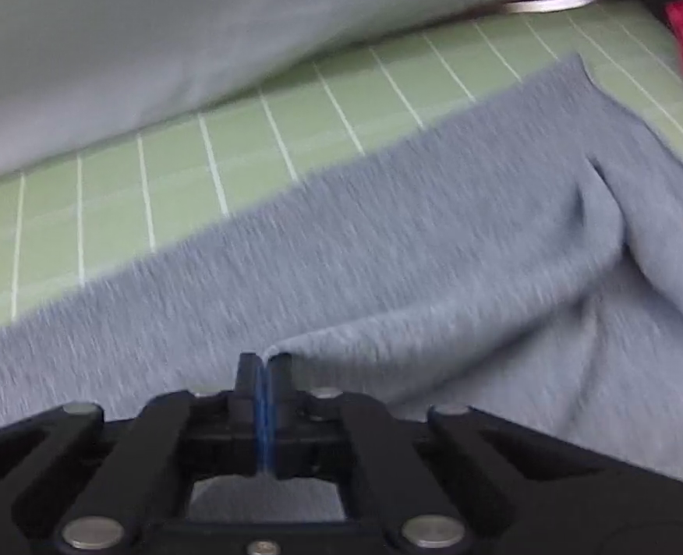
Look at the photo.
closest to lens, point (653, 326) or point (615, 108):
Point (653, 326)
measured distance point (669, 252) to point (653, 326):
3 cm
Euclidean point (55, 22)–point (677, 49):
39 cm
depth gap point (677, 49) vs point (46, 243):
7 cm
